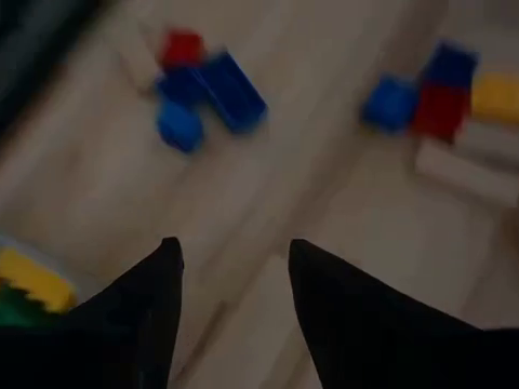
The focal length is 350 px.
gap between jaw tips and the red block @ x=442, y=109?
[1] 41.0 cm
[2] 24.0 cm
2

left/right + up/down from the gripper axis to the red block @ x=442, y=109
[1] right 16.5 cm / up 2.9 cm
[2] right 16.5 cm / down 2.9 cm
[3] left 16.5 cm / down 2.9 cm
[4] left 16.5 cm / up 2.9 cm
1

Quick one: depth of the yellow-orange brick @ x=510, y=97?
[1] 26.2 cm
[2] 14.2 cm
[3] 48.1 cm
1

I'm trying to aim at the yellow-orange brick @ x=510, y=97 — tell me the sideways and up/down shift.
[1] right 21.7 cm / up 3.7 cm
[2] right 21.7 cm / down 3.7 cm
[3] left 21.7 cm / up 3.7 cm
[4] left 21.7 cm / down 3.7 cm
1

